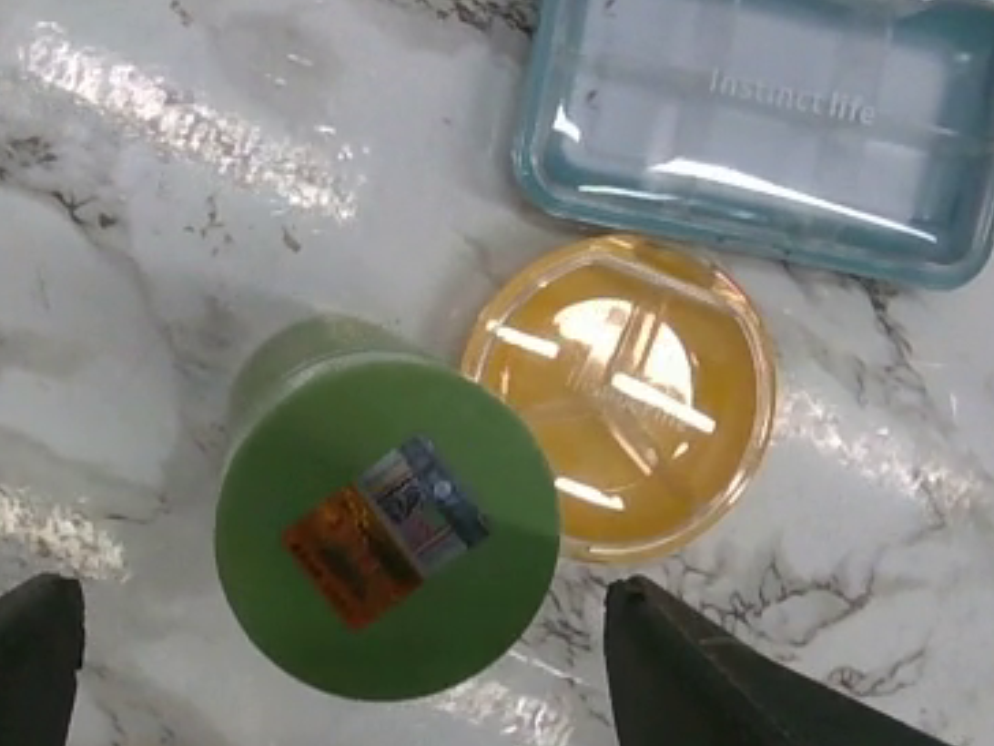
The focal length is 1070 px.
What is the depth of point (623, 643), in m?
0.139
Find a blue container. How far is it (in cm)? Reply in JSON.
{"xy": [757, 91], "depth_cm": 24.2}
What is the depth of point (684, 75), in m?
0.239
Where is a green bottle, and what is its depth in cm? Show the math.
Position in the image: (389, 542)
Edge pixels: (365, 699), (412, 347)
Span in pixels = sqrt((412 - 365)^2 + (699 - 347)^2) = 355 px
Physical span ≈ 5.1 cm
Depth = focal length * physical span / span in pixels = 1070 * 5.1 / 355 = 15.4 cm
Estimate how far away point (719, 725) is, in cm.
10.0
